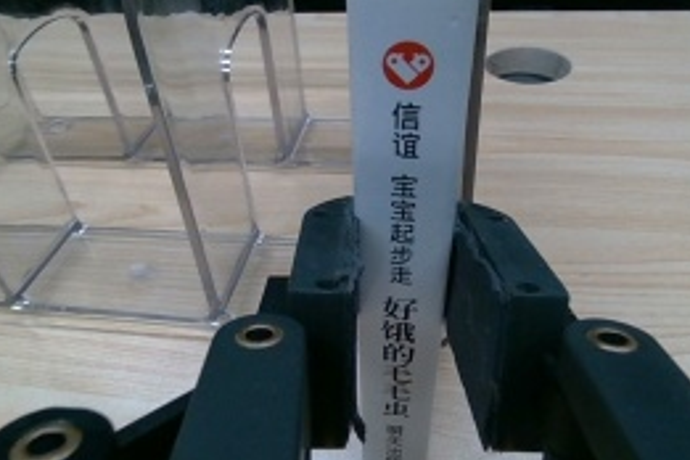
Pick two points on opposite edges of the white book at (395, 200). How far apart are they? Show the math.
Actual size ≈ 1.6 cm
Edges: (355, 200), (458, 200)
Size in the image = 458 - 355 = 103 px
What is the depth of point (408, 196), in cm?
8.7
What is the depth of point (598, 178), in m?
0.253
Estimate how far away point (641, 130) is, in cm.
27.9
